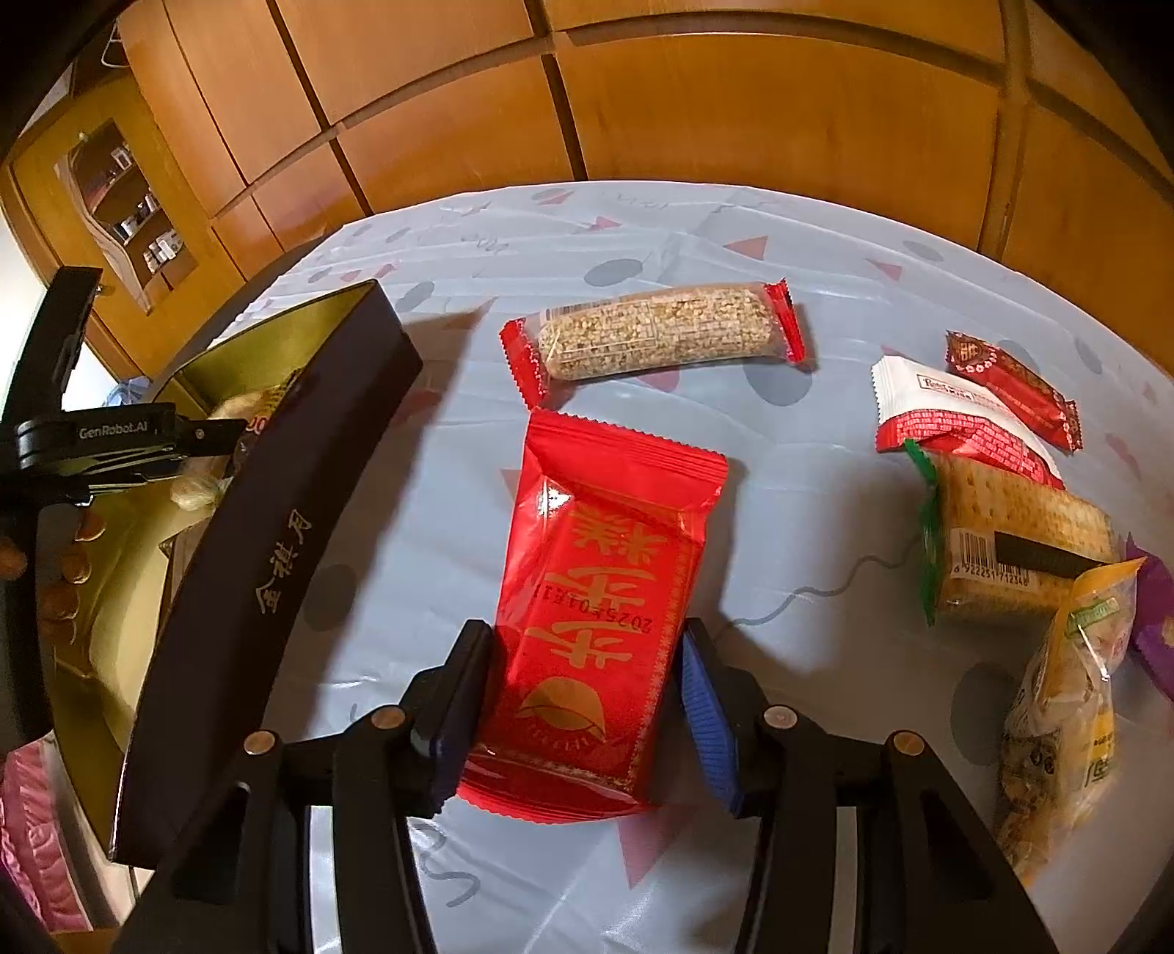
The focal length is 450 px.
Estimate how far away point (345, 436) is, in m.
0.168
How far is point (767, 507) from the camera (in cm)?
13.2
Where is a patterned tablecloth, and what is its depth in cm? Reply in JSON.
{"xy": [733, 241], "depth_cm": 21.7}
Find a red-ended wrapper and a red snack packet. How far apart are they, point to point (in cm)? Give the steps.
Red-ended wrapper: pixel (652, 331), depth ≈ 15.5 cm
Red snack packet: pixel (602, 609), depth ≈ 10.4 cm
Difference in the image plane ≈ 9.1 cm
Depth difference = 15.5 - 10.4 = 5.1 cm
Distance = √(difference in the image plane² + depth difference²) = √(9.1² + 5.1²) = 10.4 cm
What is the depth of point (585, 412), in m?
0.164
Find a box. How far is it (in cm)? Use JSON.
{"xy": [264, 558], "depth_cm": 12.9}
